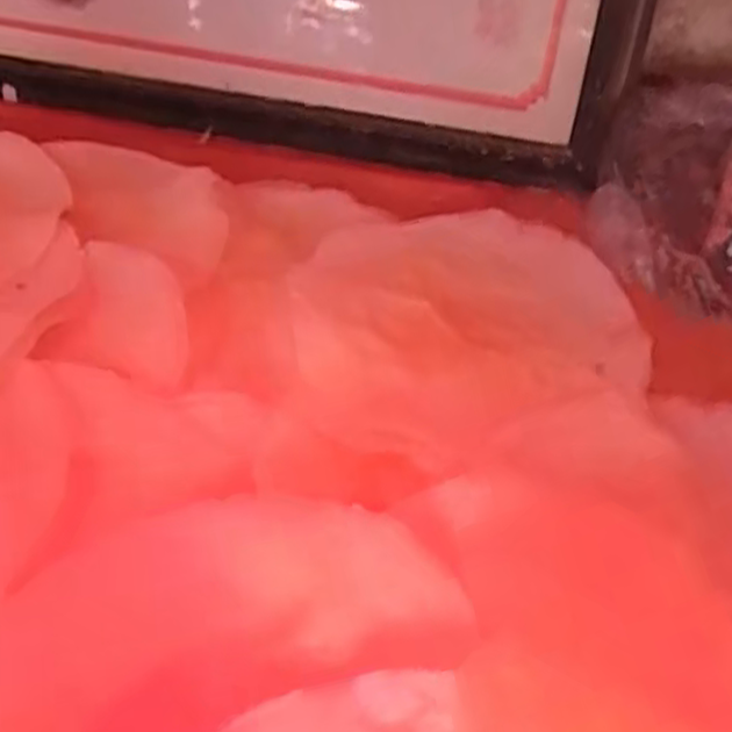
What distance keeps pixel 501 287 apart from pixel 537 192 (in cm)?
17.5

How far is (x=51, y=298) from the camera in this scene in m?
0.872

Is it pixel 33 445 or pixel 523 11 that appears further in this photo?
pixel 523 11

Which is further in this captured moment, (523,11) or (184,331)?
(523,11)

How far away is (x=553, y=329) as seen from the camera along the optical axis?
867 millimetres

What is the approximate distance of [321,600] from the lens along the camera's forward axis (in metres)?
0.623

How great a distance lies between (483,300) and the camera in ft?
2.946

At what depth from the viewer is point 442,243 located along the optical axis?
95.7 centimetres

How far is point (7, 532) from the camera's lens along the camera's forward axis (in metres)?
0.667

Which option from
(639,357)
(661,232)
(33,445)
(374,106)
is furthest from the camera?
(374,106)

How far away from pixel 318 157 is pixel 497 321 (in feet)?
1.169

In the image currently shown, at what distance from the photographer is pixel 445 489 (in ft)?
2.304

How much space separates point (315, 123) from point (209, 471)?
538mm

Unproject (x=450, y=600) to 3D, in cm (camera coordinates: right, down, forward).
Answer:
(6.0, 16.8, 62.1)

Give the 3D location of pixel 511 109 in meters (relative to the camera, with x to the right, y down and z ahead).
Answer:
(0.171, -0.301, 1.018)

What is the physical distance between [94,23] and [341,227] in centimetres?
43.1

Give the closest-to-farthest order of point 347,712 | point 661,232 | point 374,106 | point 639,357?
point 347,712
point 639,357
point 661,232
point 374,106

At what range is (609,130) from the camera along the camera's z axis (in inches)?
39.16

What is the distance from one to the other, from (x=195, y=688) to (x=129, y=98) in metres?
0.743

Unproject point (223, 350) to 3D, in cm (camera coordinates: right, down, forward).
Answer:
(-13.4, -1.5, 82.7)

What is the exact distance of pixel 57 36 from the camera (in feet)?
3.549

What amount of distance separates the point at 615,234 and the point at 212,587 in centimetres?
59.3
